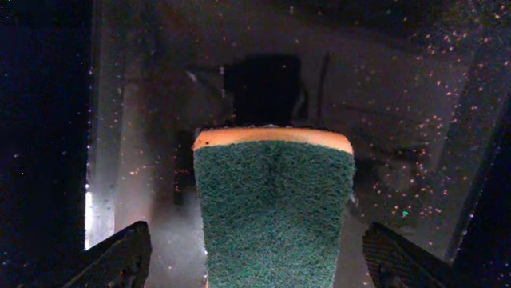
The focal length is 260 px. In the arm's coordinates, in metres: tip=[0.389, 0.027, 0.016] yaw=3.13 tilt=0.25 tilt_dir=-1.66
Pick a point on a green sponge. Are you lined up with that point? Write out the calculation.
Green sponge: at (275, 201)
Going straight down, the gripper lands at: (254, 236)
Offset right in the picture ≈ 0.008 m
Offset up in the picture ≈ 0.015 m
Picture right, in the arm's axes = (cos(yaw), sin(yaw)) = (cos(3.13), sin(3.13)) = (-1.000, 0.012)
Picture up, in the arm's axes = (-sin(yaw), cos(yaw)) = (-0.012, -1.000)
Move = offset right × picture right + offset up × picture up = 0.008 × (-1.000, 0.012) + 0.015 × (-0.012, -1.000) = (-0.008, -0.015) m
Goal = tip + move = (0.389, 0.027) + (-0.008, -0.015) = (0.381, 0.012) m
Distance to move = √((-0.008)² + (-0.015)²) = 0.017 m
Lined up (within 0.02 m)? 0.017 < 0.02, so yes
